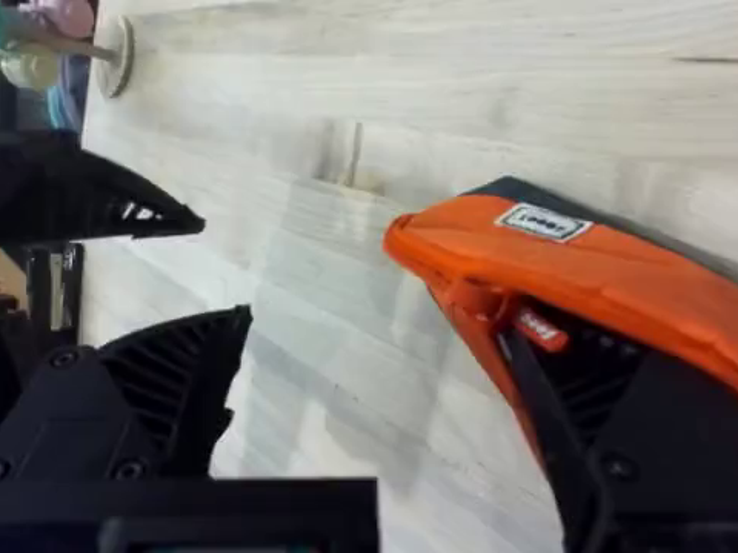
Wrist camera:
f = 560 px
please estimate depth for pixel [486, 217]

26.2cm.

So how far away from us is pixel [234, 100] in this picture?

50.7cm.

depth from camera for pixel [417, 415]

34.8cm.

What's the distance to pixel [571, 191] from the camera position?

28.0cm.

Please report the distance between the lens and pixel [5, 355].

25.4cm.

